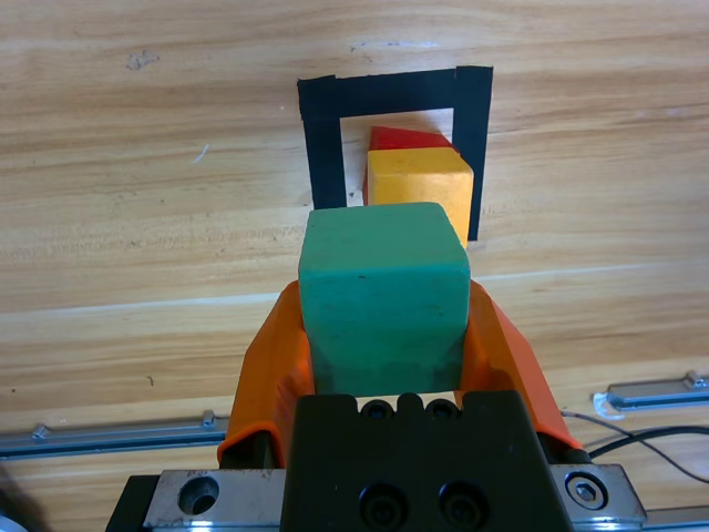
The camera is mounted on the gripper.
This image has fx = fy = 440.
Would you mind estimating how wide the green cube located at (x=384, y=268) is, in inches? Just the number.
1.6
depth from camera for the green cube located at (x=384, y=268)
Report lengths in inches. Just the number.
4.1
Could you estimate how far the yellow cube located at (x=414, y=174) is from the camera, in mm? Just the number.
172
